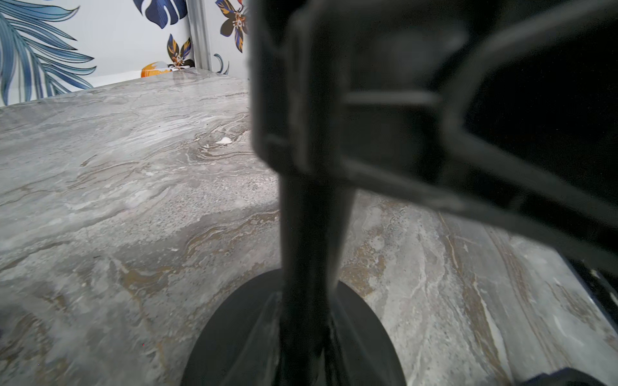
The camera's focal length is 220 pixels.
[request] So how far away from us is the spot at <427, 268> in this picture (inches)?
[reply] About 7 inches.
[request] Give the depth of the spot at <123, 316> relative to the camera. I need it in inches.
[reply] Its depth is about 5 inches.
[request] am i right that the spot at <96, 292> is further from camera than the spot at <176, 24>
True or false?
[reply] false
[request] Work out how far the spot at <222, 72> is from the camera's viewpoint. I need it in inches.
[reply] 25 inches, roughly.
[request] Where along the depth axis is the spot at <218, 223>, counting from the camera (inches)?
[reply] The depth is 8 inches.
